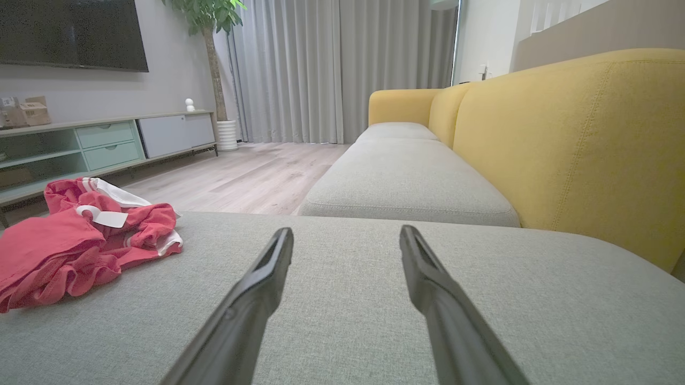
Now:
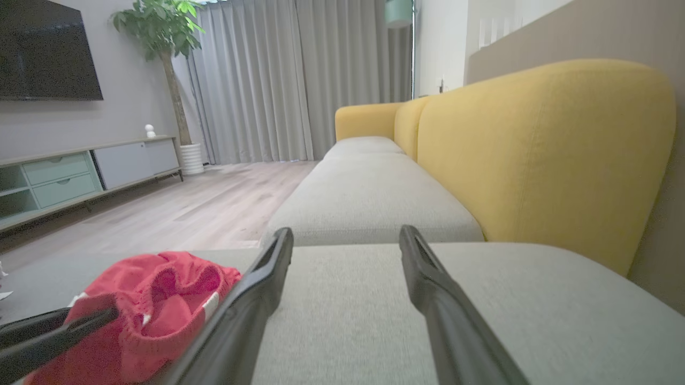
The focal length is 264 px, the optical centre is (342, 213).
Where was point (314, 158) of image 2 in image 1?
[344, 142]
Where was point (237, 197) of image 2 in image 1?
[268, 174]
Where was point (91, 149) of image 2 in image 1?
[136, 119]
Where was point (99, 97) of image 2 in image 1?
[145, 69]
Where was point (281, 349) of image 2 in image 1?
[333, 295]
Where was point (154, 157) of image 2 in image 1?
[192, 130]
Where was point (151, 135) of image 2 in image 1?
[190, 108]
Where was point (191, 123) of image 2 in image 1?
[228, 100]
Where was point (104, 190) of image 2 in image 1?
[146, 158]
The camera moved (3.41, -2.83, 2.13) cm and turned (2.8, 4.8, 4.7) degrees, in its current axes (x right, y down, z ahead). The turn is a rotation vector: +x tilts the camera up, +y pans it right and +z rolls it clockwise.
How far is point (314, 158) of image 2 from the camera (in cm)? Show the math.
In image 1: (344, 142)
Lens distortion: small
Corrected for the turn = (344, 142) rotated by (-2.8, -4.8, -4.7) degrees = (317, 156)
Shift in x = 317 − 314 = 3 px, too small to triangulate
Depth ≈ 374.5 cm
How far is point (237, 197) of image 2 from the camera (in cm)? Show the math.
In image 1: (268, 174)
Lens distortion: small
Corrected for the turn = (268, 174) rotated by (-2.8, -4.8, -4.7) degrees = (241, 193)
Shift in x = 241 − 237 = 4 px, too small to triangulate
Depth ≈ 219.2 cm
